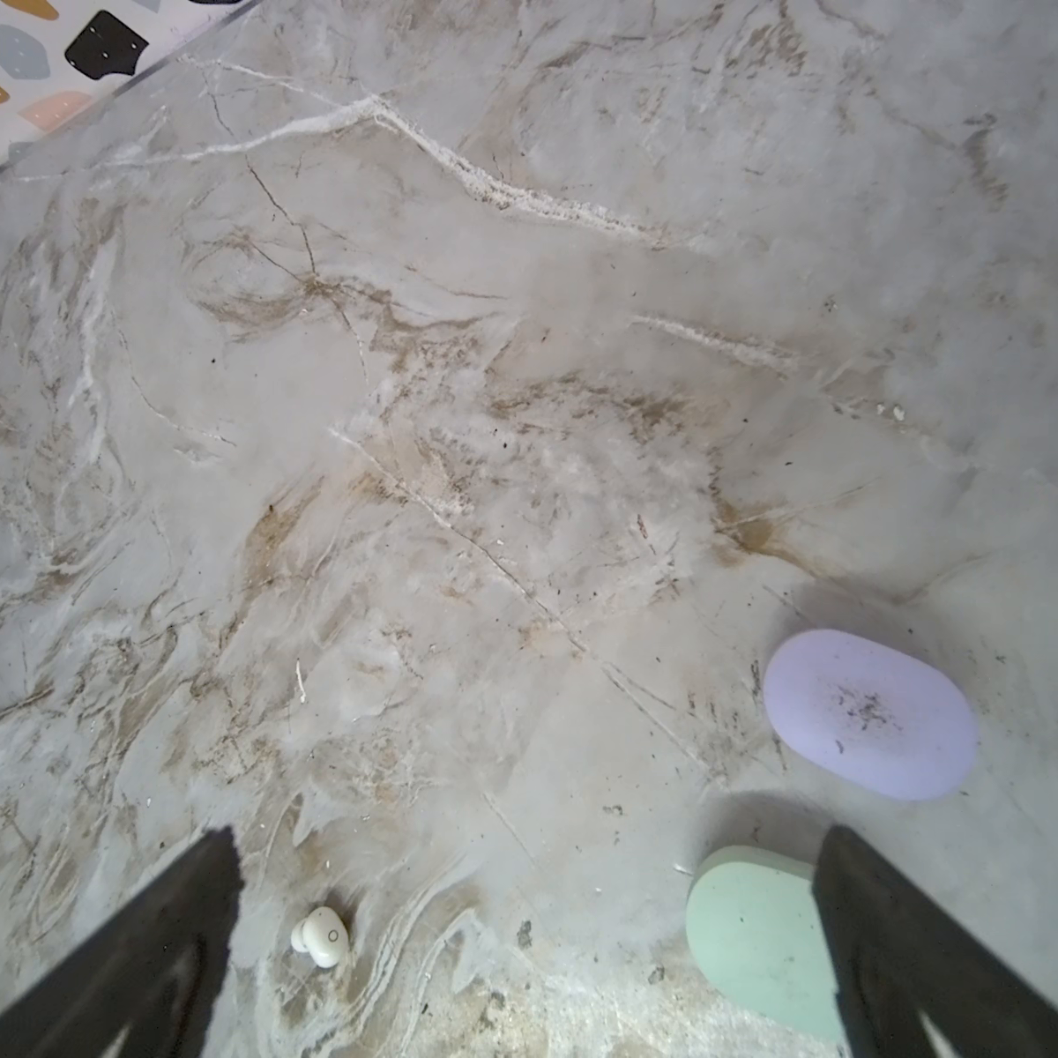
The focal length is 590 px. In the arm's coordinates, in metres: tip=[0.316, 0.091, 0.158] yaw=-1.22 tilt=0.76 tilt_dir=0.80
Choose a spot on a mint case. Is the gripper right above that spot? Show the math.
Mint case: pixel (753, 924)
Where the gripper would land: (666, 743)
Offset right in the image ≈ 0.028 m
Offset up in the image ≈ -0.045 m
Image right, in the arm's axes = (cos(yaw), sin(yaw)) = (cos(-1.22), sin(-1.22)) = (0.344, -0.939)
Image up, in the arm's axes = (-sin(yaw), cos(yaw)) = (0.939, 0.344)
Move = offset right * image right + offset up * image up = 0.028 * (0.344, -0.939) + (-0.045) * (0.939, 0.344) = (-0.033, -0.042) m
Target = tip + move = (0.316, 0.091) + (-0.033, -0.042) = (0.283, 0.049) m
Length of the move = sqrt((-0.033)^2 + (-0.042)^2) = 0.053 m
Lined up (within 0.02 m)? 0.053 >= 0.02, so no
